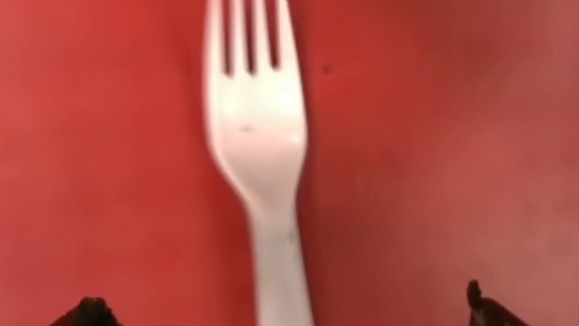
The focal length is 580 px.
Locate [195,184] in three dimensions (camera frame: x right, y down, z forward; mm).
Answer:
(-25, 6, 156)

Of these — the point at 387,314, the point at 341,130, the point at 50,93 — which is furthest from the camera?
the point at 387,314

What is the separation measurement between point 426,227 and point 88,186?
0.100m

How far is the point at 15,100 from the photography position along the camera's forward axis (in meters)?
0.138

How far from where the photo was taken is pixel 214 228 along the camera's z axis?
0.161m

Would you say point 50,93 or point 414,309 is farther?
point 414,309

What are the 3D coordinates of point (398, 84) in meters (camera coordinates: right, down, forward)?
(0.031, -0.022, 0.163)

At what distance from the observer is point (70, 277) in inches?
6.08

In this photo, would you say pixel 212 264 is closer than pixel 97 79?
No

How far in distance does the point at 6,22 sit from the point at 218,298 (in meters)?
0.091

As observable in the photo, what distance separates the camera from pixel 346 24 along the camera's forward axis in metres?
0.154

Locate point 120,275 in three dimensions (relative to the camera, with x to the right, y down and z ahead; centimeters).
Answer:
(-4.5, 3.0, 15.8)

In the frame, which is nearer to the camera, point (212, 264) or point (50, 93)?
point (50, 93)

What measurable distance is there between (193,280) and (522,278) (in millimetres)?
110

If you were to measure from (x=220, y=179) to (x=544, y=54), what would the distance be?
4.13 inches

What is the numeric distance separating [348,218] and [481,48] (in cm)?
6.3

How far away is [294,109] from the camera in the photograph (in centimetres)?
15.2

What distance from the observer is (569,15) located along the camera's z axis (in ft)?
0.565

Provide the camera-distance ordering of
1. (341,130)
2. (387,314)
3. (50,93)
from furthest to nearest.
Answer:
(387,314)
(341,130)
(50,93)

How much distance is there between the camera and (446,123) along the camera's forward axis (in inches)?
6.75

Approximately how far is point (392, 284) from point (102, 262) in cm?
8.7

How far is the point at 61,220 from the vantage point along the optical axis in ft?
0.490

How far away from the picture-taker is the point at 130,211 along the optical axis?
0.153 m
